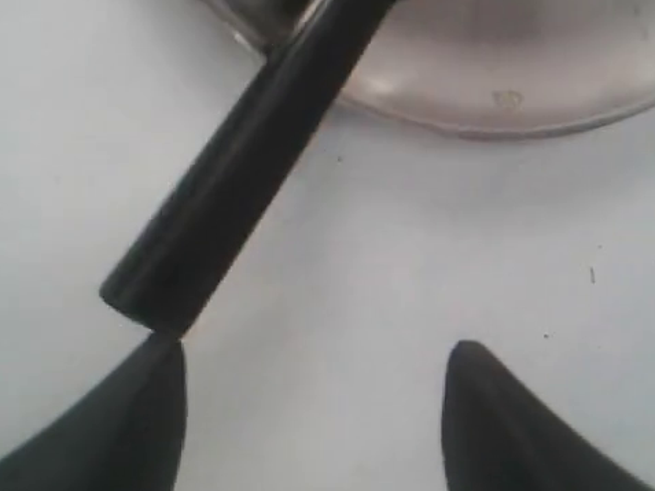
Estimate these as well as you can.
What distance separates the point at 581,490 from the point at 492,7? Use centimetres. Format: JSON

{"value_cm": 15.3}

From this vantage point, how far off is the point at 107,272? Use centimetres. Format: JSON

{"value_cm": 18.5}

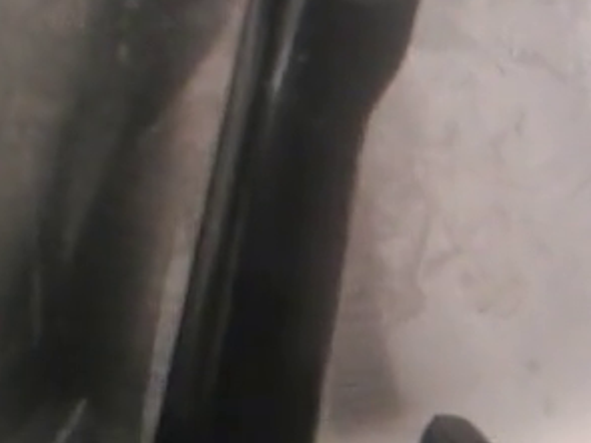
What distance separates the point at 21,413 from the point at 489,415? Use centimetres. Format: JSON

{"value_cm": 7.3}

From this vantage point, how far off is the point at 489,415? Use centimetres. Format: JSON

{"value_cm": 15.3}

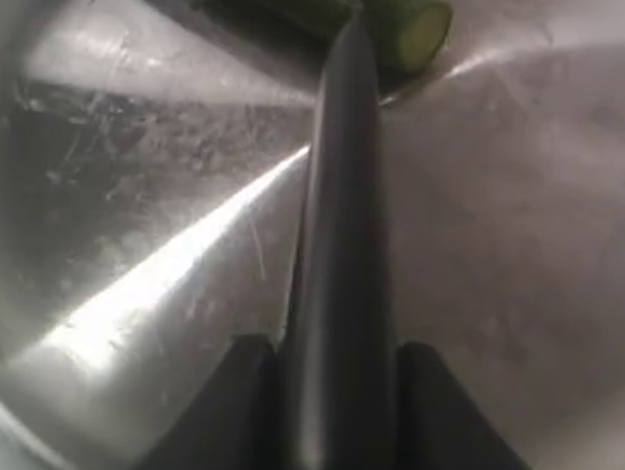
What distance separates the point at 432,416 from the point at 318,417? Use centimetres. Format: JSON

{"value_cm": 1.2}

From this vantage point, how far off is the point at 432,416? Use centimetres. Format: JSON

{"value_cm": 9.0}

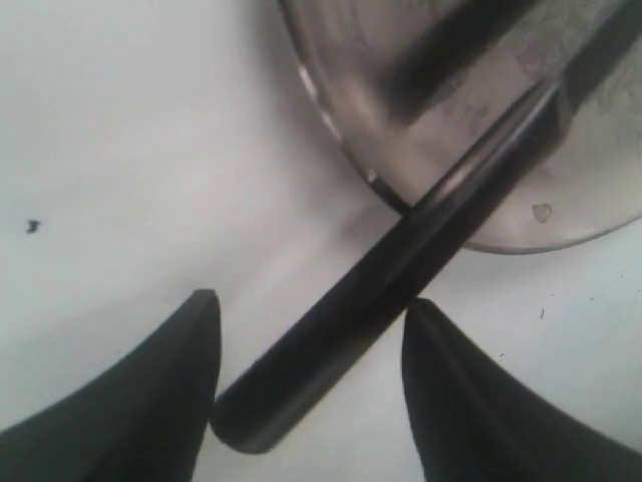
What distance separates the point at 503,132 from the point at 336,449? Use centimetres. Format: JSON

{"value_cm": 14.2}

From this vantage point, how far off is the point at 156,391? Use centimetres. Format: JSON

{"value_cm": 7.4}

